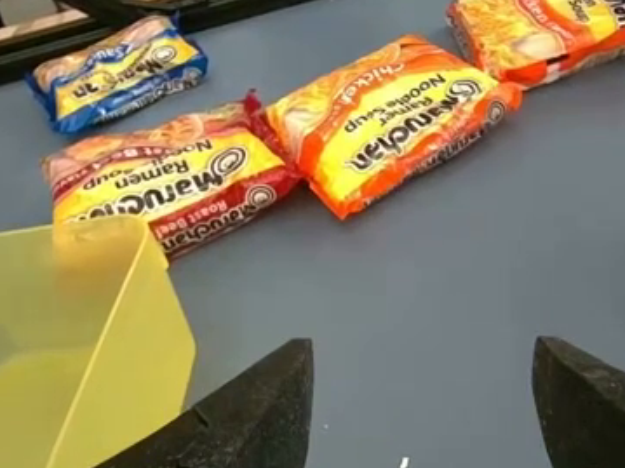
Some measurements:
Operator: What's the distance from the claw tips to the red Maruchan noodle packet at pixel x=195, y=173?
Robot: 9.0in
Operator: How much more must the gripper move forward for its fingers to be level with the yellow bin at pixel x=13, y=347?
Robot: 5.6in
Operator: The yellow bin left of the gripper?
Robot: yes
